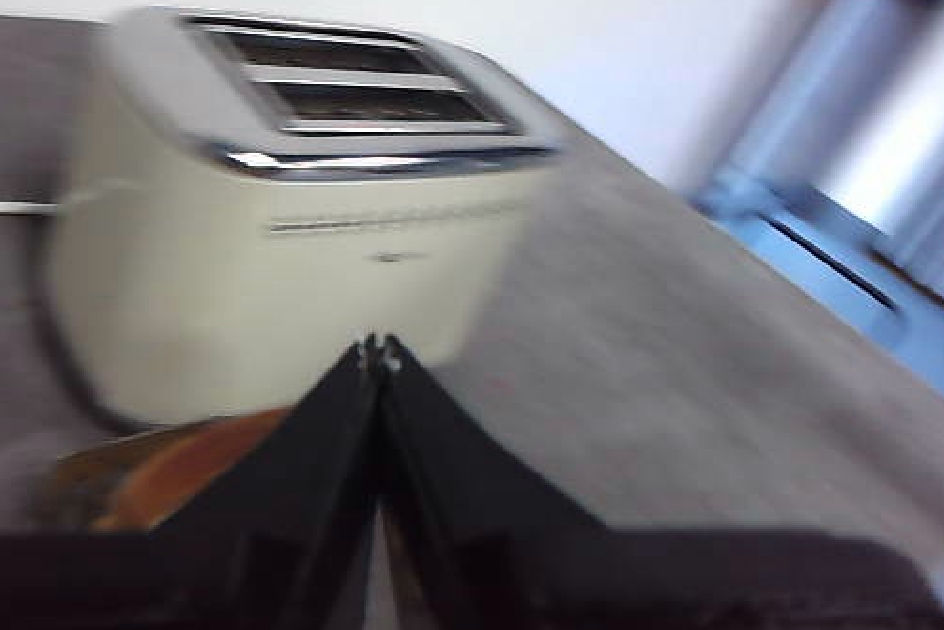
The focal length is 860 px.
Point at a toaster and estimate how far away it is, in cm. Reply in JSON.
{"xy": [288, 188], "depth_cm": 36.2}
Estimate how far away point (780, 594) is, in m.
0.05
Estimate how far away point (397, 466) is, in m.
0.10
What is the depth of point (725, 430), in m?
0.63
